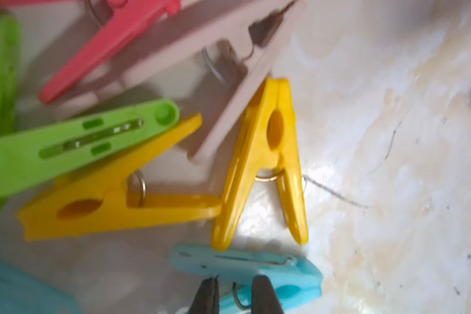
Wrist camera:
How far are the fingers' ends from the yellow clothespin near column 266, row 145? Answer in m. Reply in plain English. The yellow clothespin near column 266, row 145 sits 0.049 m from the gripper's fingertips.
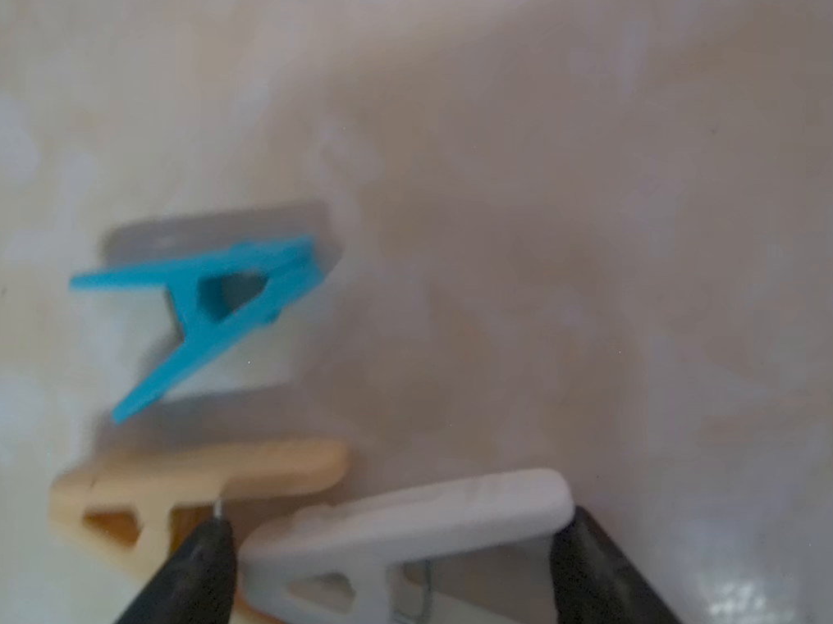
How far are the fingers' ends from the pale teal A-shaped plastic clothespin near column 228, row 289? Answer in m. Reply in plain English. The pale teal A-shaped plastic clothespin near column 228, row 289 sits 0.056 m from the gripper's fingertips.
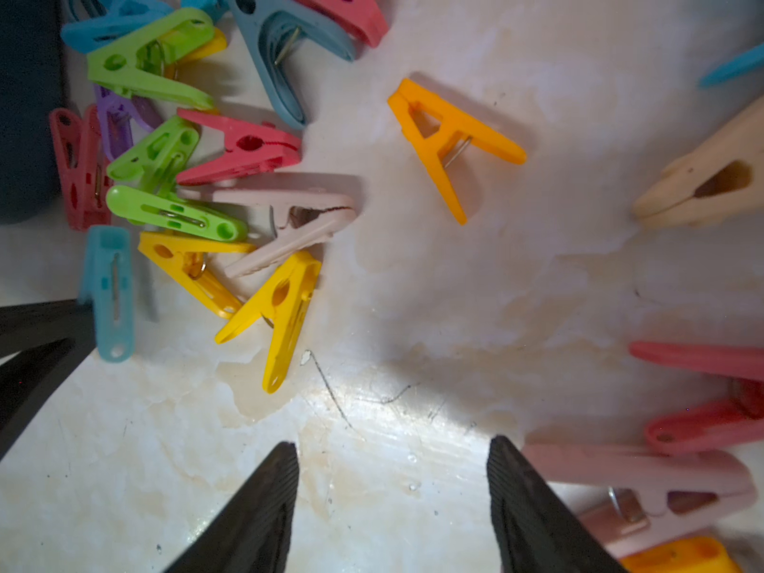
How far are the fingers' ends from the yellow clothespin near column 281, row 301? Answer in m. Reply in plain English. The yellow clothespin near column 281, row 301 sits 0.074 m from the gripper's fingertips.
